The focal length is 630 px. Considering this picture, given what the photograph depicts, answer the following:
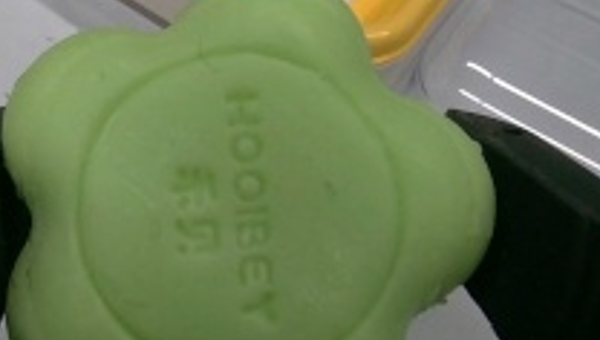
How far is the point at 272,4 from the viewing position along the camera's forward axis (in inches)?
2.80

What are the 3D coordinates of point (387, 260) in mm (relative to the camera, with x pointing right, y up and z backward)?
(9, -10, -72)

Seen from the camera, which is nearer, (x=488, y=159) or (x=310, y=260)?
(x=310, y=260)

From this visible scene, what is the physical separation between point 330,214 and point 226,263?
0.041 ft

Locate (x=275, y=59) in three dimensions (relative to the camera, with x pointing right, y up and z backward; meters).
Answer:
(-0.003, 0.012, -0.069)

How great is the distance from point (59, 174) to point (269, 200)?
2.3 centimetres

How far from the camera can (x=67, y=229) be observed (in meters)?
0.07

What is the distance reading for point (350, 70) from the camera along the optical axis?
0.240 ft

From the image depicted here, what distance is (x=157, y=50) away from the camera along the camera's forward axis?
0.07 m

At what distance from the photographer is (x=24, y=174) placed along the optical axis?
0.07 metres

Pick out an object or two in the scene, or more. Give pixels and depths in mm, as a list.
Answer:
- green soap (246, 214): 68 mm

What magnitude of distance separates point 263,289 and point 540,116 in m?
0.16

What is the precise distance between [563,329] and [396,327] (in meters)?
0.02

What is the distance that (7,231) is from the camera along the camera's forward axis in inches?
3.10

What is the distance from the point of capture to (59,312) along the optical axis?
6.7 cm

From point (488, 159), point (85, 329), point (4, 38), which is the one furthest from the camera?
point (4, 38)

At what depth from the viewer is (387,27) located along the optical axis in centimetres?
16.6

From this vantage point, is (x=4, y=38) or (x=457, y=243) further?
(x=4, y=38)
